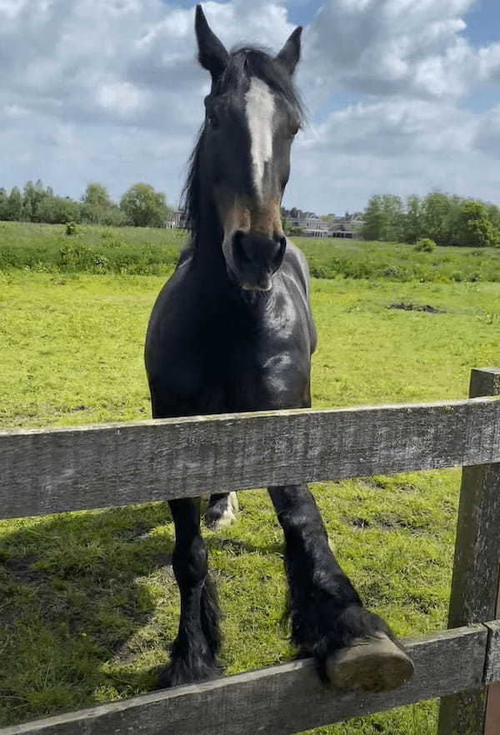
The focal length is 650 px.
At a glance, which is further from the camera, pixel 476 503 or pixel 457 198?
pixel 457 198

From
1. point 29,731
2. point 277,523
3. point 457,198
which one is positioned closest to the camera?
point 29,731

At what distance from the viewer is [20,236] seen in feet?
93.1

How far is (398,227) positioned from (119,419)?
7539 cm

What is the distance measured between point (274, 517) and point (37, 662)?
2.21 meters

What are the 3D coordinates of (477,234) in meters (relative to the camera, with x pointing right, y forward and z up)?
(25.64, 73.50, 15.01)

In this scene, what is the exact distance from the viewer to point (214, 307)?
304 centimetres

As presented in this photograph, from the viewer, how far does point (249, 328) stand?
9.98 ft

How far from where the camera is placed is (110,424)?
1506 millimetres

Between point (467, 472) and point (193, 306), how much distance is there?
60.7 inches

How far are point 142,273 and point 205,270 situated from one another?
68.8 ft

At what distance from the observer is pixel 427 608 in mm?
3764

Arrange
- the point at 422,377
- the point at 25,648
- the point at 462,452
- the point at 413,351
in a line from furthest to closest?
1. the point at 413,351
2. the point at 422,377
3. the point at 25,648
4. the point at 462,452

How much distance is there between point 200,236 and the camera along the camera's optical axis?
3164mm

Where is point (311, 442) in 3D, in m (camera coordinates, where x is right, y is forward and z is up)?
(0.16, 1.70, -0.20)

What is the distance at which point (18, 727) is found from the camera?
152 centimetres

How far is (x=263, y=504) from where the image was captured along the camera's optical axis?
17.2ft

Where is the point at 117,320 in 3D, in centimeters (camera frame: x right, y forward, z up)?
(-273, 1345, 97)

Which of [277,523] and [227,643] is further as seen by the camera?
[277,523]

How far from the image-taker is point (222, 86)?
2.99 meters

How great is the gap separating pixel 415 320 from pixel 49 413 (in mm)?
10404

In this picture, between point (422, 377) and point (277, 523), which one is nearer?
point (277, 523)

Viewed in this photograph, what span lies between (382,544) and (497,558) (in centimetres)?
258
